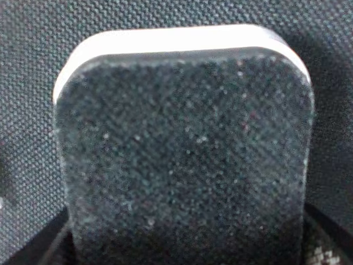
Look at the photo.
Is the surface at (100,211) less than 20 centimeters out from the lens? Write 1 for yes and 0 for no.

1

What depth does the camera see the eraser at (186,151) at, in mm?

The camera is 91 millimeters from the eraser at (186,151).

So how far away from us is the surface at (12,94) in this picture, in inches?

Looks like 6 inches.

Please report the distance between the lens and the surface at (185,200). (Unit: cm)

I'd estimate 10 centimeters.

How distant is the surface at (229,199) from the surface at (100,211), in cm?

Looks like 3 centimeters.

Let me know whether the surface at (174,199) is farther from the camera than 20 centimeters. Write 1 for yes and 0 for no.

0

